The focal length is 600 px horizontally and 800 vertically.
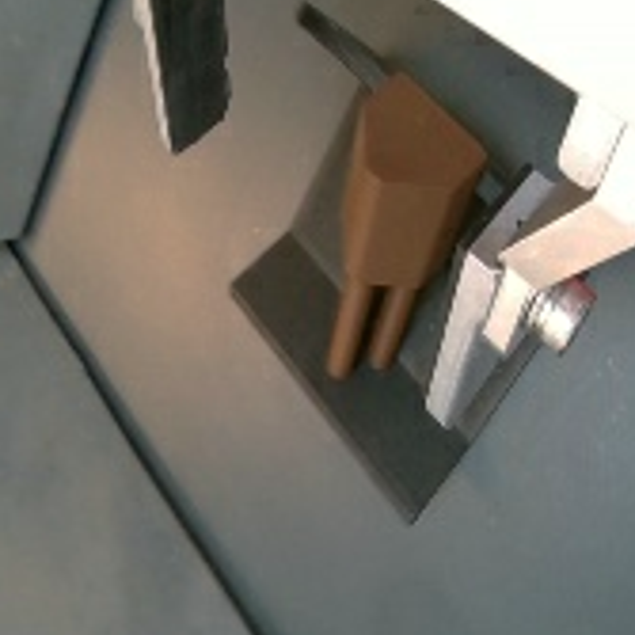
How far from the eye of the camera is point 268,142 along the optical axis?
316 mm

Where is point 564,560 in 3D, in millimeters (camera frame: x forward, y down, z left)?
(259, 79, -107)

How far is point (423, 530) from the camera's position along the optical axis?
0.946ft

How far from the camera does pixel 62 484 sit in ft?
1.155

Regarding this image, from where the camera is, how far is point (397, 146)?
0.196 metres

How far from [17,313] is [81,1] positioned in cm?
16.0

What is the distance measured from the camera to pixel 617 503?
9.79 inches

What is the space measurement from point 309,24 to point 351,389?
0.119 meters

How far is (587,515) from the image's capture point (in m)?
0.254

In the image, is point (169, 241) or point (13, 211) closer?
point (169, 241)

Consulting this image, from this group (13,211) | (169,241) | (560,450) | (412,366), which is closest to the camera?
(560,450)

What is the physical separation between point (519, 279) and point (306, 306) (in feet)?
0.632

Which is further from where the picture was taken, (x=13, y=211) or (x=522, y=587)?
(x=13, y=211)

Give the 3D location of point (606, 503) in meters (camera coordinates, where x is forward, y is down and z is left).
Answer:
(0.251, 0.058, -0.120)

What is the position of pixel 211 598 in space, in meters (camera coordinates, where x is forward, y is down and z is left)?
(0.332, 0.121, 0.061)

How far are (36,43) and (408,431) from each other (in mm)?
286

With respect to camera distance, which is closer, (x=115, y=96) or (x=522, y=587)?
(x=522, y=587)

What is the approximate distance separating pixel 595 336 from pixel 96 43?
12.16 inches

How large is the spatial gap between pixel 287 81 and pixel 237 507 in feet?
0.588

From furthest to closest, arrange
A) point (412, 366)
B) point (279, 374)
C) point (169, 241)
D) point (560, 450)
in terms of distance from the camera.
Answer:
point (169, 241)
point (279, 374)
point (412, 366)
point (560, 450)

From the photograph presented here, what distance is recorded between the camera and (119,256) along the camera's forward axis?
1.215 feet

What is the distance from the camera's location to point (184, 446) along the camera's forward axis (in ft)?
1.166

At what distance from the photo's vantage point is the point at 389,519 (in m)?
0.296
